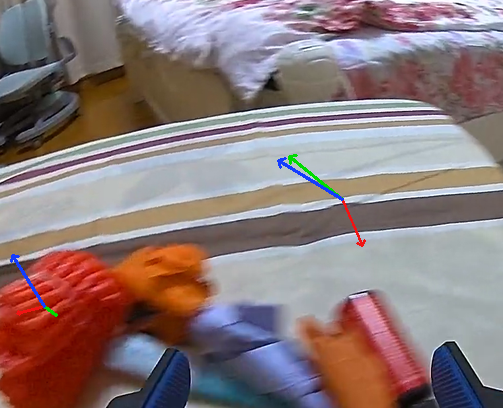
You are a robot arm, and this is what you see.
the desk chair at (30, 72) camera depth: 197 cm
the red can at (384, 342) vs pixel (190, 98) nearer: the red can at (384, 342)
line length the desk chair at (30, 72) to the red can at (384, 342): 239 cm
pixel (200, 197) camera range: 28 cm
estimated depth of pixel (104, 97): 240 cm
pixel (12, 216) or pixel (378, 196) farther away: pixel (12, 216)
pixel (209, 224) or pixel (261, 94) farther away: pixel (261, 94)
